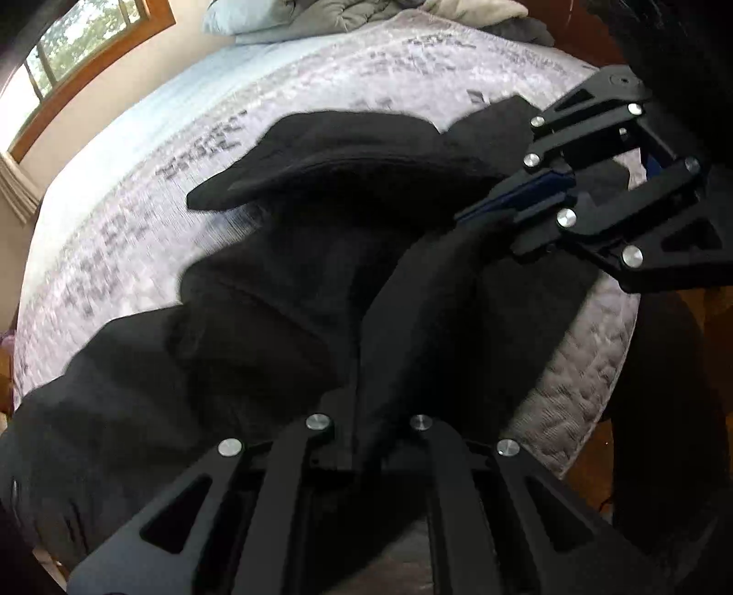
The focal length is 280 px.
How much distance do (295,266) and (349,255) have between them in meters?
0.04

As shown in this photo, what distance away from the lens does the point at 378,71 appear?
350 millimetres

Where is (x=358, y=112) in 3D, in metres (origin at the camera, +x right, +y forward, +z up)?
(-0.009, 0.246, 0.198)

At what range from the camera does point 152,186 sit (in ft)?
0.98

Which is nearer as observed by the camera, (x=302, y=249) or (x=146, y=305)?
(x=302, y=249)

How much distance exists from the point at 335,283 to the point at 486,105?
0.31 metres

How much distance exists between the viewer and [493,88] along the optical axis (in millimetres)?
293

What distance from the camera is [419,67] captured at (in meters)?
0.34

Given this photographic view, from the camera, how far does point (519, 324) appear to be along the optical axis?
15.0 centimetres

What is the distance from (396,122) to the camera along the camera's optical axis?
23.2 centimetres

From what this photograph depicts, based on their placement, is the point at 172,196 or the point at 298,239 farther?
the point at 172,196

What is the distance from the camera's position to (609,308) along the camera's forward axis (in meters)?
0.14

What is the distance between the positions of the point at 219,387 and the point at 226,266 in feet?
0.27

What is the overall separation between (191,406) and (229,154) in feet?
0.99

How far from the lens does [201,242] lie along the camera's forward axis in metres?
0.22

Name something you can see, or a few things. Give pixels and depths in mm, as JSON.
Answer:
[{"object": "bed", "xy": [137, 219], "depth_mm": 267}]

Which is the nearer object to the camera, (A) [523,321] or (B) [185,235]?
(A) [523,321]

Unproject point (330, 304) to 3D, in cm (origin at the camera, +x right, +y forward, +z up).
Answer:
(-2.1, 15.9, -0.1)
